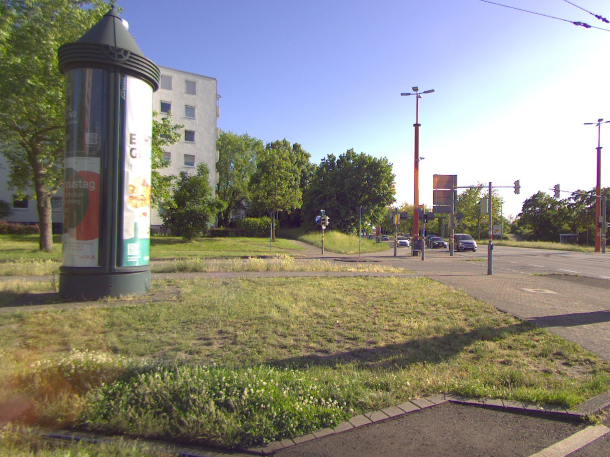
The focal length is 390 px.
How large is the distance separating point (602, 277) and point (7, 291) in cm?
1627

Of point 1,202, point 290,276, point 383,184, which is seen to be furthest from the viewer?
point 383,184

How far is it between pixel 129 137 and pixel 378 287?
602 centimetres

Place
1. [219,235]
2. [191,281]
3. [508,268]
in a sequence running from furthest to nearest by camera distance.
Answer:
1. [219,235]
2. [508,268]
3. [191,281]

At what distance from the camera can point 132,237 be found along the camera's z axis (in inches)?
298

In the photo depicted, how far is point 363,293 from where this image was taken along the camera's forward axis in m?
8.22

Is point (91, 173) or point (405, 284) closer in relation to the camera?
point (91, 173)

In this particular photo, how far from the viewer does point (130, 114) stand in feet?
24.4

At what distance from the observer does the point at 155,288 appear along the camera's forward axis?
7.59m

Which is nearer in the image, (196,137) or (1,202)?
(1,202)

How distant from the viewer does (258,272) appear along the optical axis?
10.6 m

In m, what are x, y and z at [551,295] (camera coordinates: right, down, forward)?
(5.58, 1.46, 8.35)

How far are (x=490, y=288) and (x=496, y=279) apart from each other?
212 cm

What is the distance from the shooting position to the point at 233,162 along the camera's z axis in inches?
2944

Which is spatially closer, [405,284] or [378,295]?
[378,295]

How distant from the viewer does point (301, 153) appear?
2853 inches

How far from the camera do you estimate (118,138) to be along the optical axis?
23.7 feet

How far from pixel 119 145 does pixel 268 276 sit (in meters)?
4.57

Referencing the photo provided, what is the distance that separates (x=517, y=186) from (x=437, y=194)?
306 inches

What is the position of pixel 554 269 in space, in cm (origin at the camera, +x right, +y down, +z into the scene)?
(993, 156, 1470)

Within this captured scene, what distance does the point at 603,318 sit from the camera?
246 inches

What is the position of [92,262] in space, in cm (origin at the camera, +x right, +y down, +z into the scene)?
(-373, 57, 714)

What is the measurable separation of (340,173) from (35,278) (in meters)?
47.3
